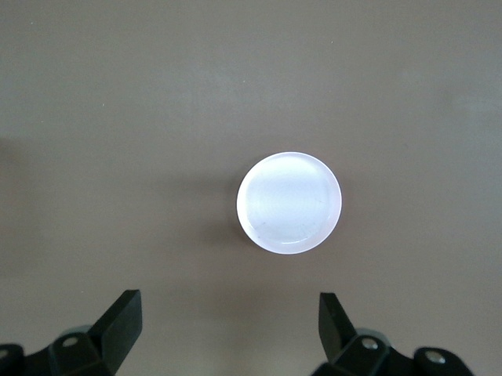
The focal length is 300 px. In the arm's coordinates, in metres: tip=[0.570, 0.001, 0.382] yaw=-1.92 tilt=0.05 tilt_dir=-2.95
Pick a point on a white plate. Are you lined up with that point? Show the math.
White plate: pixel (289, 200)
Where the gripper would land: (239, 190)
Offset right in the image ≈ 0.091 m
Offset up in the image ≈ -0.023 m
Image right, in the arm's axes = (cos(yaw), sin(yaw)) = (cos(-1.92), sin(-1.92)) = (-0.342, -0.940)
Image up, in the arm's axes = (-sin(yaw), cos(yaw)) = (0.940, -0.342)
Move = offset right × image right + offset up × image up = 0.091 × (-0.342, -0.940) + (-0.023) × (0.940, -0.342) = (-0.053, -0.078) m
New position = tip + move = (0.570, 0.001) + (-0.053, -0.078) = (0.517, -0.077) m
Length of the move = √((-0.053)² + (-0.078)²) = 0.094 m
Lined up (within 0.02 m)? 0.094 ≥ 0.02, so no
